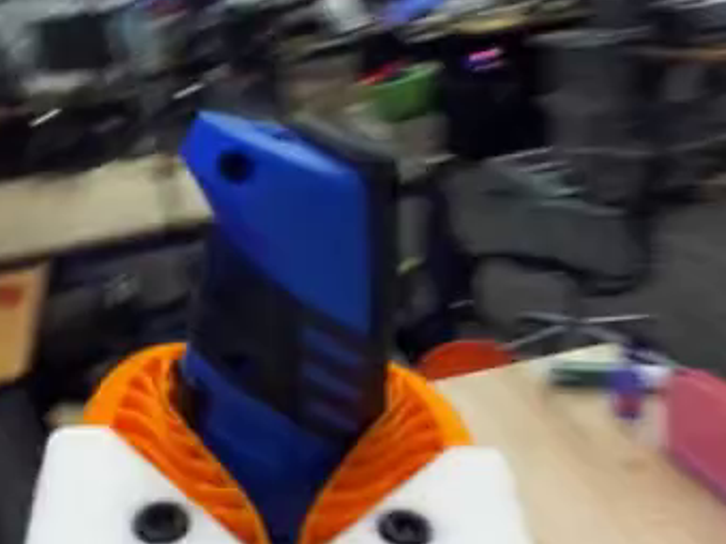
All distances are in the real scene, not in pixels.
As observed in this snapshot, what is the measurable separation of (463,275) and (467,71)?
8.384ft

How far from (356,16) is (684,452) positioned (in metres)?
4.63

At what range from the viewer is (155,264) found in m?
2.19

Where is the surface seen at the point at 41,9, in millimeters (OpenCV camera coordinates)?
(-1873, -1536, 4442)

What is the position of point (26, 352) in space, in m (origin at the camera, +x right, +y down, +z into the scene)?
(-0.606, 0.144, 1.348)

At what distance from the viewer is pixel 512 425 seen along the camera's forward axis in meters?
0.94

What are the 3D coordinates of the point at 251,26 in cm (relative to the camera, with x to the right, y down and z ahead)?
(-71.2, -154.9, 496.8)

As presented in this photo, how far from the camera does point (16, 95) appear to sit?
3.86 m

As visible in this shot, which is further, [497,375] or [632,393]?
[497,375]

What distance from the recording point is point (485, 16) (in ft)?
15.08

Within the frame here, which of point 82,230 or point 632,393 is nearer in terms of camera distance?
point 632,393

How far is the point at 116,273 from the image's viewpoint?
6.798ft

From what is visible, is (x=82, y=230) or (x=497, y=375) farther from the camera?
(x=82, y=230)

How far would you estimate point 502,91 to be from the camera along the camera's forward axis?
14.869 ft

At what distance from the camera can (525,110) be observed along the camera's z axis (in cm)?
451.9

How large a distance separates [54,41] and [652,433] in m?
4.35

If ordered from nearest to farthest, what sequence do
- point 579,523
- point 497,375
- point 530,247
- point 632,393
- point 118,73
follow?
1. point 579,523
2. point 632,393
3. point 497,375
4. point 530,247
5. point 118,73

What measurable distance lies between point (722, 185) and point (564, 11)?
1194mm

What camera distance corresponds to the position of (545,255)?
210.3 centimetres

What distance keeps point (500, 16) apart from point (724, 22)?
1138 millimetres

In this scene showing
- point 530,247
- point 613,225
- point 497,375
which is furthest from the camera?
point 530,247

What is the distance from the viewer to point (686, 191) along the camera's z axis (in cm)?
430.2

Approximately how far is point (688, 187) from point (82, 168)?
3.08 m
